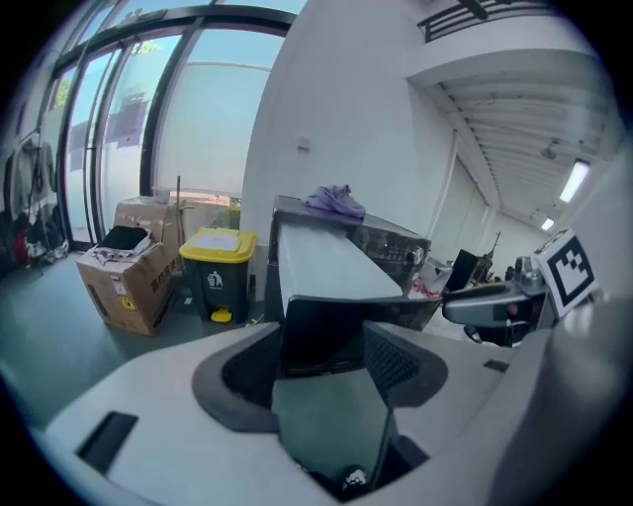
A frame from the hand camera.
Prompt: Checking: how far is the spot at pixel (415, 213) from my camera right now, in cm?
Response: approximately 162.7 centimetres

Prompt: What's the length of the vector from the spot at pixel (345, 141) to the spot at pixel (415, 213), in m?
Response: approximately 1.228 metres

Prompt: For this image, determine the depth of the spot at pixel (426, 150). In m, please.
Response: approximately 1.304 metres

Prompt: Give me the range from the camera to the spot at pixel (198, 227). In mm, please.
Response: approximately 1113 millimetres

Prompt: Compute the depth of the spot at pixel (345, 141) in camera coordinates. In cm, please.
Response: approximately 100.8 centimetres

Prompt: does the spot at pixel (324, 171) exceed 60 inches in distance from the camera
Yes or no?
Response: no

